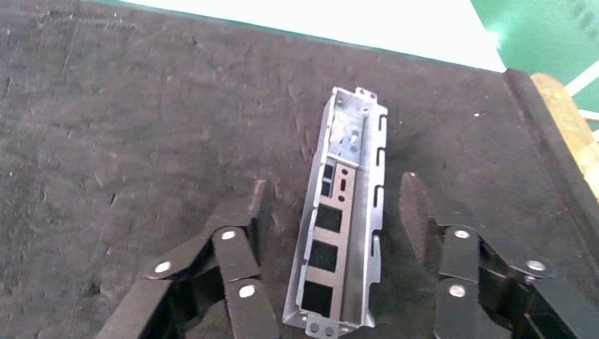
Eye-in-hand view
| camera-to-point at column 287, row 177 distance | 21.2 cm |
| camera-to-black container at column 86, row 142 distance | 19.2 cm |
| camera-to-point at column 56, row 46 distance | 21.3 cm |
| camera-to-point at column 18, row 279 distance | 15.5 cm |
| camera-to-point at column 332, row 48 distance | 26.6 cm |
